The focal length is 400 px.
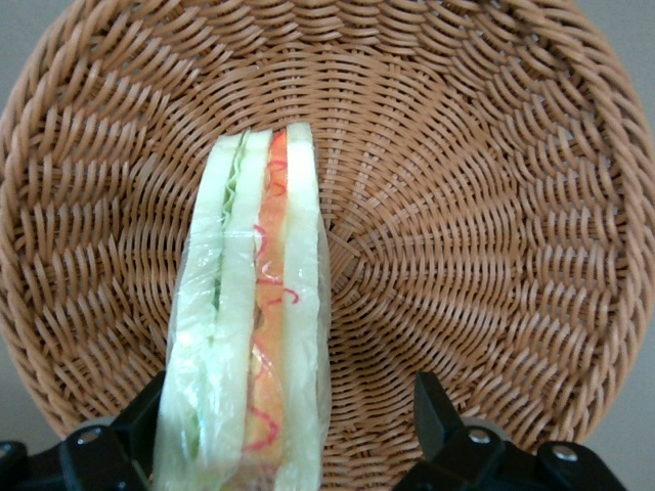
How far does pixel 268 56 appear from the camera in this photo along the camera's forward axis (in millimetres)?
198

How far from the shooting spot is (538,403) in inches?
7.82

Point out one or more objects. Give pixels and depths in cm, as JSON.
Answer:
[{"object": "basket", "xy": [470, 205], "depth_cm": 20.8}, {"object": "sandwich", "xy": [256, 307], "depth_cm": 13.4}]

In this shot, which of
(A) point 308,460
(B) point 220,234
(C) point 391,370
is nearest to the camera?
(A) point 308,460

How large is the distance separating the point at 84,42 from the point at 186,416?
0.147 meters

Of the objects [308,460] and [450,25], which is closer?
[308,460]

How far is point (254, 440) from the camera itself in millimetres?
116

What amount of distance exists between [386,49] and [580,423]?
203 mm

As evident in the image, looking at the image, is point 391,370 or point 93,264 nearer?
point 93,264

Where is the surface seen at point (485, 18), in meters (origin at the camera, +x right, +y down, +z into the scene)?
(0.066, -0.099, 0.167)

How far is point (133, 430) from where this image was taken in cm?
11.3

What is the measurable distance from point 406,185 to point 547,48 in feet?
0.272

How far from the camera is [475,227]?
0.211 meters

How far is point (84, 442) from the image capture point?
10.3 centimetres

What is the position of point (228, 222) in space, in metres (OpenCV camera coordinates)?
(-0.038, -0.011, 0.149)

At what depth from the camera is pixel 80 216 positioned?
194 millimetres

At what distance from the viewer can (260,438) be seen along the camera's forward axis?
11.6 centimetres

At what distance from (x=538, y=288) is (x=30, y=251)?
0.252 m
